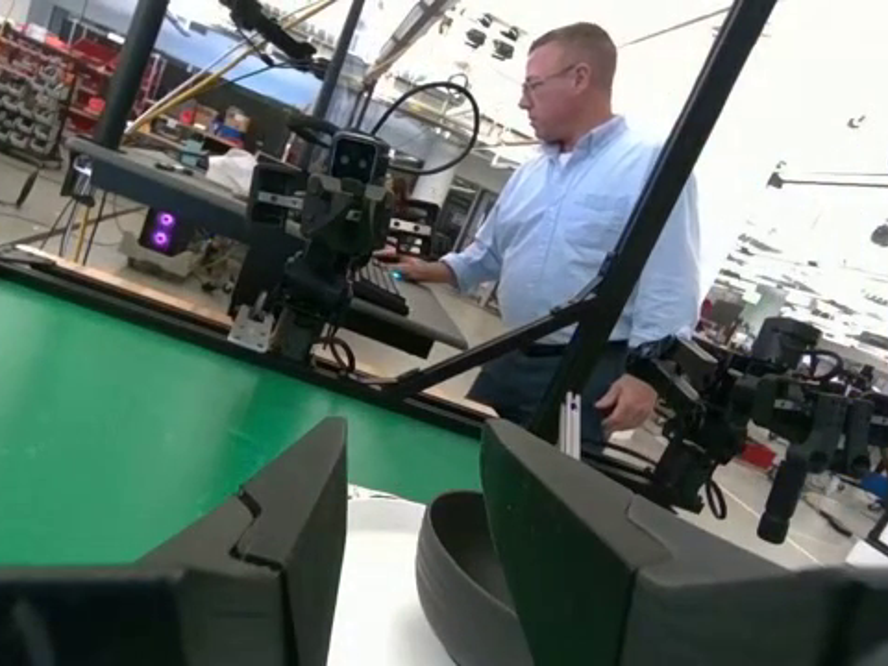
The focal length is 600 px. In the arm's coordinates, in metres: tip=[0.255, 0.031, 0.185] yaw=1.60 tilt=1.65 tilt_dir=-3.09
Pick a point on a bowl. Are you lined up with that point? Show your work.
Bowl: pixel (465, 602)
Spot straight below the gripper: below the image
Gap right in the image ≈ 0.112 m
Gap up in the image ≈ 0.181 m
Image right, in the arm's axes = (cos(yaw), sin(yaw)) = (cos(1.60), sin(1.60)) = (-0.029, 1.000)
Image up, in the arm's axes = (-sin(yaw), cos(yaw)) = (-1.000, -0.029)
Move = gap right × image right + gap up × image up = 0.112 × (-0.029, 1.000) + 0.181 × (-1.000, -0.029) = (-0.184, 0.107) m
Goal = tip + move = (0.255, 0.031) + (-0.184, 0.107) = (0.071, 0.138) m
Distance to move = √((-0.184)² + 0.107²) = 0.213 m
Lined up (within 0.02 m)? 0.213 ≥ 0.02, so no
